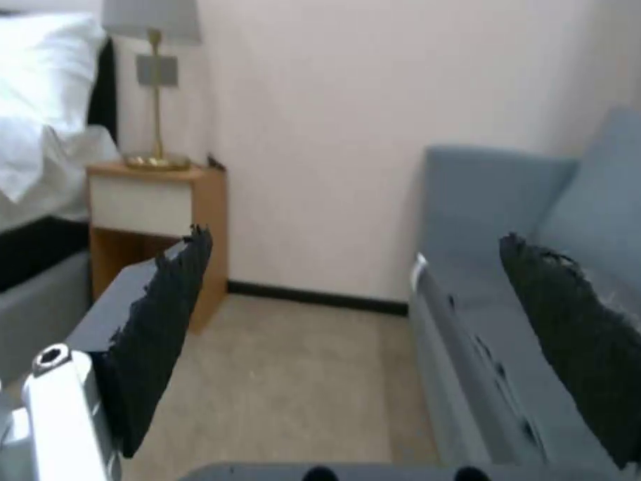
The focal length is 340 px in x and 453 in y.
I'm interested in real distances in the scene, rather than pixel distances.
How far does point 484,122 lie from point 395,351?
0.771m

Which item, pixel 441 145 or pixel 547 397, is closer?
pixel 547 397

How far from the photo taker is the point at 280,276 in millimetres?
1557

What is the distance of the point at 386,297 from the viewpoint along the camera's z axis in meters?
1.525

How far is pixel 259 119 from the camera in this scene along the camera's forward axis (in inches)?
57.48

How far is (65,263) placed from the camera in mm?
1183

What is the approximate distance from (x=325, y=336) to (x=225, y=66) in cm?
93.2

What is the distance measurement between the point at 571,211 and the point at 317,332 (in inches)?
36.24

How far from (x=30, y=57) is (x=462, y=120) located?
1.612 metres

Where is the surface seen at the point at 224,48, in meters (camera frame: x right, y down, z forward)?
(-0.399, -0.598, 1.429)

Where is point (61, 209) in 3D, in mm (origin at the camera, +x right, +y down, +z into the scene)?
(-873, -77, 1159)

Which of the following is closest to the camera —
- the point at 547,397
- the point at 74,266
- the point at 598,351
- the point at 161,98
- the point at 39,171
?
the point at 598,351

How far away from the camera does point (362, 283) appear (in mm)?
1526

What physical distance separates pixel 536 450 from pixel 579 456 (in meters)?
0.048

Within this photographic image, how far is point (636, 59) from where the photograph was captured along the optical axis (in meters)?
1.261

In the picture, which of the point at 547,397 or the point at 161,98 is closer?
the point at 547,397

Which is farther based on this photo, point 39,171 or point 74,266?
point 74,266

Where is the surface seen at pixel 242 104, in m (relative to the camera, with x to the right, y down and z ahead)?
(-0.328, -0.432, 1.457)

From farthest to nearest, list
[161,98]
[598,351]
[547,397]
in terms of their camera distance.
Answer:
[161,98] → [547,397] → [598,351]

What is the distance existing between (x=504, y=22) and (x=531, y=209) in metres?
0.551

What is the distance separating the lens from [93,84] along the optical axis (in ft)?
4.508

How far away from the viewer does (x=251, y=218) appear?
5.019 ft

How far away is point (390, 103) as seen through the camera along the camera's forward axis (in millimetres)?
1391
